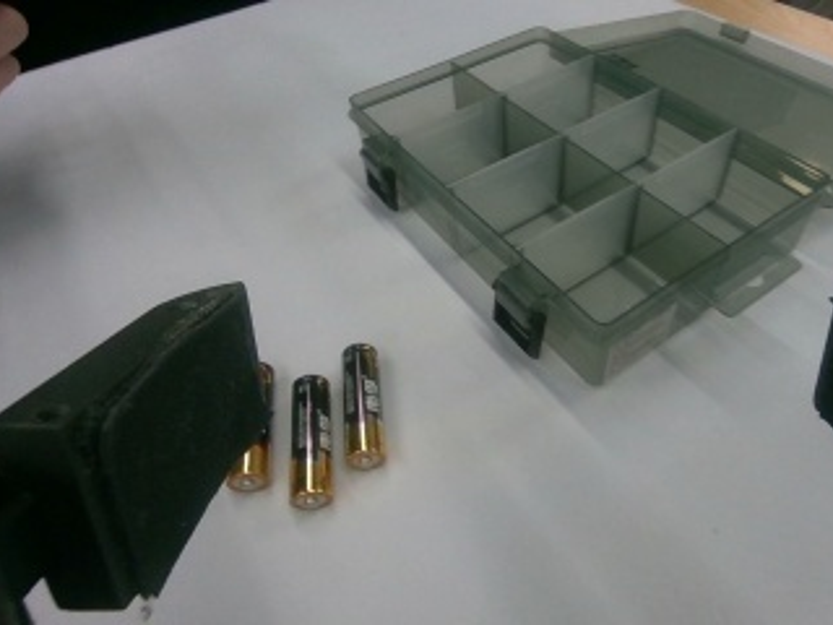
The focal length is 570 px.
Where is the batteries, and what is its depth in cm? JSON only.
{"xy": [313, 436], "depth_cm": 20.2}
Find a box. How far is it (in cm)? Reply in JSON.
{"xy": [584, 183], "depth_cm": 26.7}
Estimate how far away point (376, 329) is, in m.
0.25
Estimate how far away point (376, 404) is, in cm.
21.3
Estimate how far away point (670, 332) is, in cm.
22.7
